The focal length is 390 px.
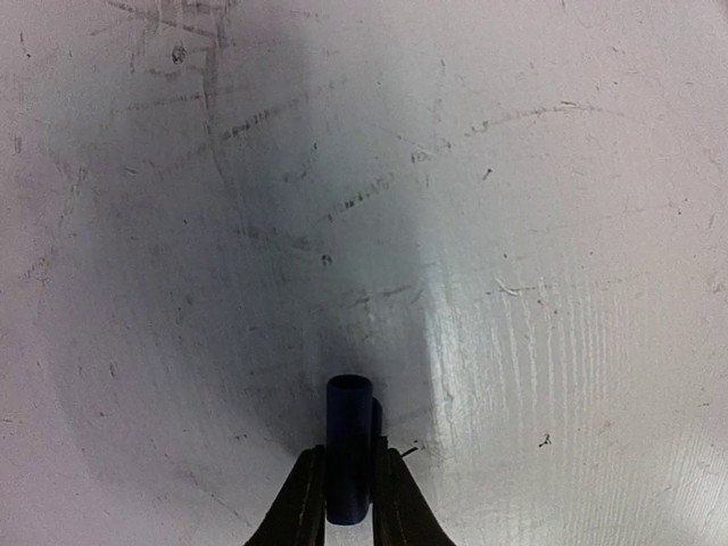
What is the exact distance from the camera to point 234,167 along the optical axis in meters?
0.09

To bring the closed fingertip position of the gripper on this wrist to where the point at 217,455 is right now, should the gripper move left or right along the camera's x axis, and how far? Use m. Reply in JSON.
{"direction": "left", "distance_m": 0.038}

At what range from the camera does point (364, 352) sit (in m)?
0.09

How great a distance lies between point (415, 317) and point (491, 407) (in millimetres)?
36

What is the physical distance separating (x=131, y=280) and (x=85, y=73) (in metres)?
0.06

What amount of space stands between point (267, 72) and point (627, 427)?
15.6 cm

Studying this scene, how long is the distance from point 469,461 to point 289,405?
5.5 centimetres

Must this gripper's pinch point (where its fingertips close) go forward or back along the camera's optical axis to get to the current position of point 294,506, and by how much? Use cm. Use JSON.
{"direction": "back", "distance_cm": 2.9}

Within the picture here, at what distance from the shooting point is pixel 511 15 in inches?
3.37

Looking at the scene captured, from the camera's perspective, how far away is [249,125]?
0.280 ft

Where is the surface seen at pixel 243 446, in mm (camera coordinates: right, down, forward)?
(-30, 49, 95)

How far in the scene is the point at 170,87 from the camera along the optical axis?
83 mm

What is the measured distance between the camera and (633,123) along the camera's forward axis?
0.299 ft

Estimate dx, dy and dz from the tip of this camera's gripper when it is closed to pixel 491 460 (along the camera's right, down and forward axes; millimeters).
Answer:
(41, 6, 7)

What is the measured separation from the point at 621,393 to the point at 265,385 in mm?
111

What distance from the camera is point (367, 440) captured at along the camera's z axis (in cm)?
9.0

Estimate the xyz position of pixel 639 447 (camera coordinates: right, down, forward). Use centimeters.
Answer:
(10.6, 6.7, 10.5)

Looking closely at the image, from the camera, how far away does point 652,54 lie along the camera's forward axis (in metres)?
0.09

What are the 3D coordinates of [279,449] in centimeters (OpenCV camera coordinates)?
(-2.0, 5.0, 9.6)

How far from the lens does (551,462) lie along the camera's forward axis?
10.2 cm

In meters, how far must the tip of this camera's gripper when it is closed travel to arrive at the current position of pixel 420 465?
0.02

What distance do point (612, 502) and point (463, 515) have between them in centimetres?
6.7
